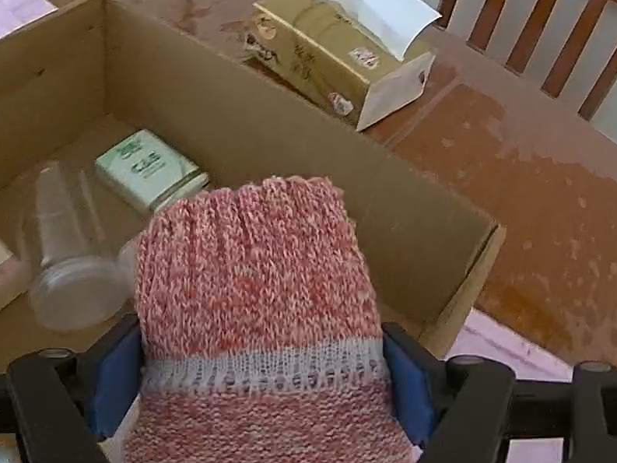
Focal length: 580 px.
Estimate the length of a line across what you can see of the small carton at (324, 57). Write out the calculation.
Physical span: about 15.4 cm
Edges: (249, 25), (417, 97)
Apparent span = sqrt((417 - 249)^2 + (97 - 25)^2) = 183 px
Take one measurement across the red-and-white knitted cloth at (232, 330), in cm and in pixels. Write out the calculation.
Physical span: about 5.1 cm
Edges: (142, 325), (381, 340)
Apparent span = sqrt((381 - 142)^2 + (340 - 325)^2) = 239 px
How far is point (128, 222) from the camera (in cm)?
36.4
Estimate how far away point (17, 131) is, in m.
0.356
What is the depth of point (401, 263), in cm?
31.9
